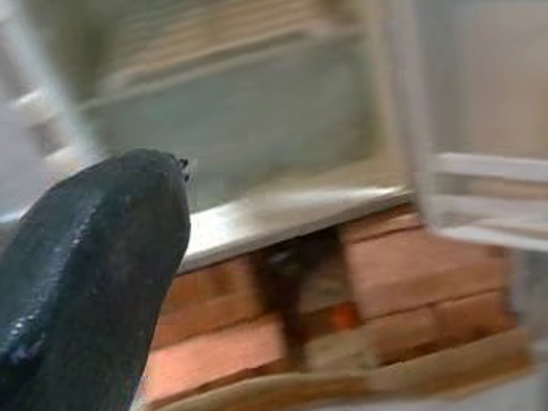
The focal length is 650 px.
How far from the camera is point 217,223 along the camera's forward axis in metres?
0.95

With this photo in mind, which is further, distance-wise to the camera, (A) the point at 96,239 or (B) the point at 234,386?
(B) the point at 234,386

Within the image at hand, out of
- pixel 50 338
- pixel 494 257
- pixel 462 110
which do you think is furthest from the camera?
pixel 494 257

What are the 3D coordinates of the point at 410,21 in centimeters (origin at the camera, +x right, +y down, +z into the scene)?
(13.0, -17.6, 60.4)

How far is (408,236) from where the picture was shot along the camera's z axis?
0.91 metres

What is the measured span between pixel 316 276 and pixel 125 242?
1069 mm

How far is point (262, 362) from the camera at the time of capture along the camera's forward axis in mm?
970

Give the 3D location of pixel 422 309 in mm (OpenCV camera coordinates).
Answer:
(204, 142, 892)

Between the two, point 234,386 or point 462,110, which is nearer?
point 462,110

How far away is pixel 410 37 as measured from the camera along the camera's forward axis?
0.61 metres

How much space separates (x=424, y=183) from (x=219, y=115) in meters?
0.31

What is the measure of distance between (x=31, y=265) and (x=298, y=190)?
89.5cm

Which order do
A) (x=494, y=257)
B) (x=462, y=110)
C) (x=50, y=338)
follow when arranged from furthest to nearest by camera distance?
(x=494, y=257), (x=462, y=110), (x=50, y=338)

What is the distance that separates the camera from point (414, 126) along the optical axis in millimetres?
694

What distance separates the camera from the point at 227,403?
3.170 feet

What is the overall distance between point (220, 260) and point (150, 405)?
0.744 feet

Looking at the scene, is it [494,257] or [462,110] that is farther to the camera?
[494,257]

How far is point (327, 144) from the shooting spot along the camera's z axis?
0.96 m

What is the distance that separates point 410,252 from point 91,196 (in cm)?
83.9

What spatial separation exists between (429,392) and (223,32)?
577 mm

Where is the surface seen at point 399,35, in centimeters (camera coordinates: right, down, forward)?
(12.2, -16.6, 61.8)

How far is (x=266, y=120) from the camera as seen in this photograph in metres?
0.92

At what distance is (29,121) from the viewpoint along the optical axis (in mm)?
761
